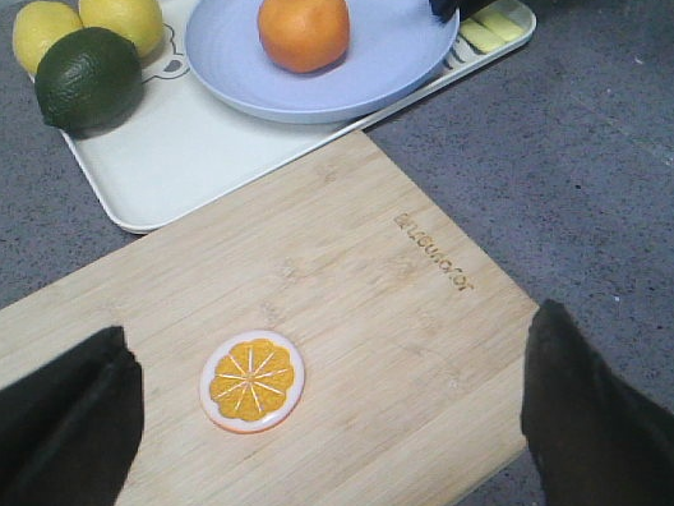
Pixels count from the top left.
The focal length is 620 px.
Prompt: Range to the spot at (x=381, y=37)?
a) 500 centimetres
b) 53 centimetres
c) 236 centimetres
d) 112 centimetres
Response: b

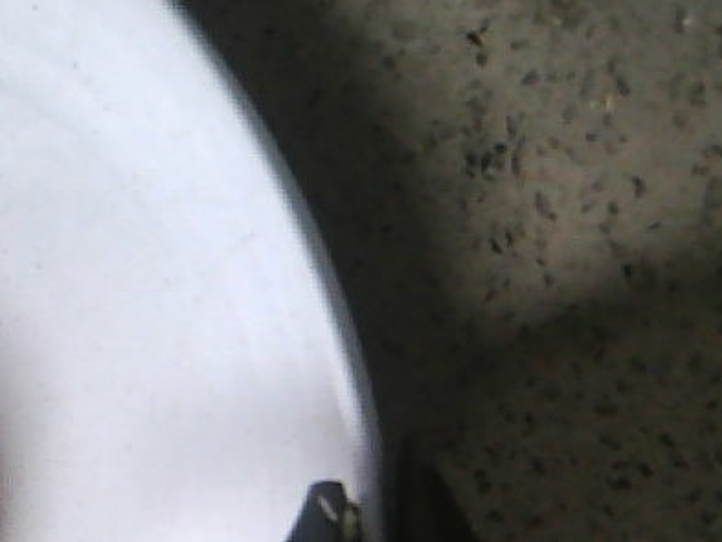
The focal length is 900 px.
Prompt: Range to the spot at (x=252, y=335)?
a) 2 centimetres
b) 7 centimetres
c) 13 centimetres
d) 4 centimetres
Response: c

